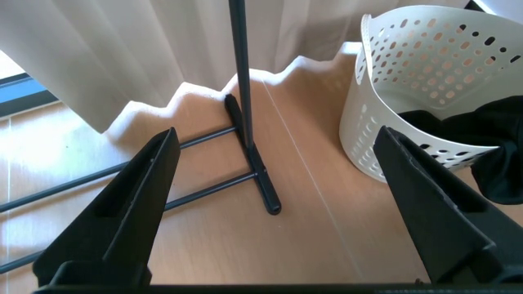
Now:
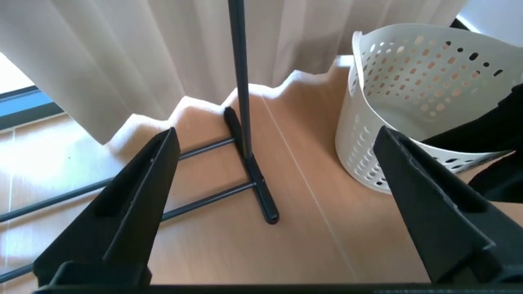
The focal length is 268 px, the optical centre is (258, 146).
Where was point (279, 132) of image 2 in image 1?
[282, 120]
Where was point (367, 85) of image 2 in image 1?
[374, 71]
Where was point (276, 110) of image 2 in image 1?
[278, 97]
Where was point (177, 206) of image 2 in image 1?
[179, 196]
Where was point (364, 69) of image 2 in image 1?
[372, 54]
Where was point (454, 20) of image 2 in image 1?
[469, 1]
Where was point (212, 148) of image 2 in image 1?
[213, 136]
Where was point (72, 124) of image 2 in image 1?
[68, 112]
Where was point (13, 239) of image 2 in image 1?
[13, 229]
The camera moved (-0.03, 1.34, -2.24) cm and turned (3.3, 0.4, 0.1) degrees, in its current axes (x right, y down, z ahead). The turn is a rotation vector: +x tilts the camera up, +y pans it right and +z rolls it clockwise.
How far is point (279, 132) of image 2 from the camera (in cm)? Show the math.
In image 1: (282, 120)
Lens distortion: small
Without the rotation = (282, 120) rotated by (-3.3, -0.4, -0.1) degrees = (280, 135)
Shift in y = 135 - 132 = 3 px, too small to triangulate
Depth: about 88.1 cm
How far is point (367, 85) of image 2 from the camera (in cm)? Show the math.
In image 1: (374, 71)
Lens distortion: small
Without the rotation = (374, 71) rotated by (-3.3, -0.4, -0.1) degrees = (370, 87)
Shift in x = 370 - 367 = 3 px, too small to triangulate
Depth: about 80.9 cm
